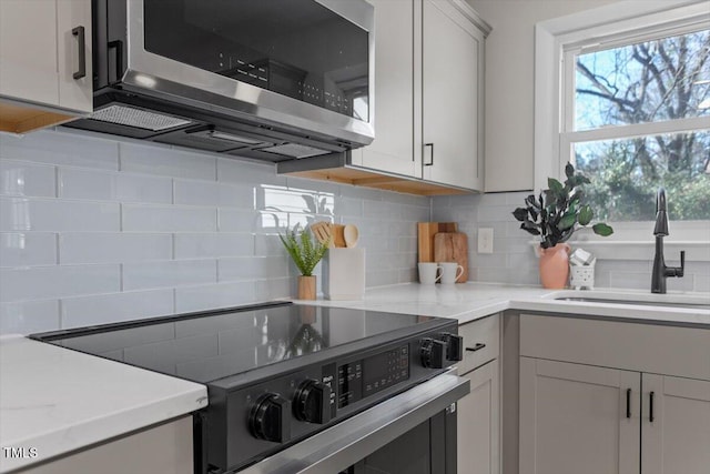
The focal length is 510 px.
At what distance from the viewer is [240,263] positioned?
163cm

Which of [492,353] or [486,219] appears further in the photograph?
[486,219]

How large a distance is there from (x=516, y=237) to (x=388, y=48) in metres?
1.19

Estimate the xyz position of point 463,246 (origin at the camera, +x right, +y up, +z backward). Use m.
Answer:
(0.56, -0.05, -2.60)

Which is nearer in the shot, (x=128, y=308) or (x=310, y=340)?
(x=310, y=340)

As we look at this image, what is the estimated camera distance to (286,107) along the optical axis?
127cm

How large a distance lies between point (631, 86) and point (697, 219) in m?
0.67

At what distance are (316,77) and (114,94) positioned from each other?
56 centimetres

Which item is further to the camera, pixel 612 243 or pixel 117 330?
pixel 612 243

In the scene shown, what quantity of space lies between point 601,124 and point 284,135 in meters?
1.71

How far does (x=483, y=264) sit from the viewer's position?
2598mm

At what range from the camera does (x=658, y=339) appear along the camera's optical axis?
1.60 metres

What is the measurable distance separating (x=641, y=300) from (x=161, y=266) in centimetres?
185

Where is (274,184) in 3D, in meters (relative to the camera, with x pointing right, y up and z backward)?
(-0.28, 0.18, -1.77)

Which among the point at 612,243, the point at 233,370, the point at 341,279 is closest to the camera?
the point at 233,370

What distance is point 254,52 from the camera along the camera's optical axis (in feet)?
3.95

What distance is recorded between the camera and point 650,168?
2.26 metres

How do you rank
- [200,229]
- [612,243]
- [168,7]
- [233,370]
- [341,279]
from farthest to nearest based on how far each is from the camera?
[612,243]
[341,279]
[200,229]
[168,7]
[233,370]

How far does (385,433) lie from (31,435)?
2.18 ft

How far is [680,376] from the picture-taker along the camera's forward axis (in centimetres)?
157

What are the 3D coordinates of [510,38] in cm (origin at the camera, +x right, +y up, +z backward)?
(78, 100, -254)

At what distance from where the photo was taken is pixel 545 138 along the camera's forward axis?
2.46m

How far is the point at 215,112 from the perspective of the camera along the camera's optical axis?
115cm
